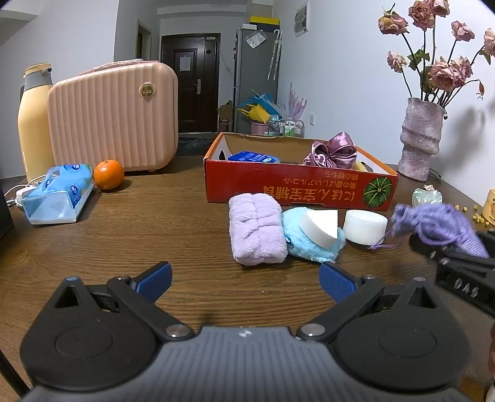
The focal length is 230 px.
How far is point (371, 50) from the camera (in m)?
0.910
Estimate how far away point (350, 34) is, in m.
1.046
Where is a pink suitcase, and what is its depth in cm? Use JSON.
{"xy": [114, 117], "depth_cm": 38.5}
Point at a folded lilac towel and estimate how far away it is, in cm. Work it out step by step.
Location: (257, 229)
Opposite edges: (229, 232), (282, 225)
Apparent size = √((282 - 229)² + (232 - 225)²) = 53 px
Real size ≈ 5.5 cm
Depth = focal length × real size / apparent size = 230 × 5.5 / 53 = 23.9 cm
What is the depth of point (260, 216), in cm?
24.3
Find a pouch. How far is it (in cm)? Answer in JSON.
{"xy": [433, 221], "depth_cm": 14.7}
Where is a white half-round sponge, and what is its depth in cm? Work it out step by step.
Location: (320, 227)
Opposite edges: (301, 228), (338, 229)
Apparent size = √((338 - 301)² + (229 - 228)²) = 37 px
Real size ≈ 3.8 cm
Depth = focal length × real size / apparent size = 230 × 3.8 / 37 = 23.6 cm
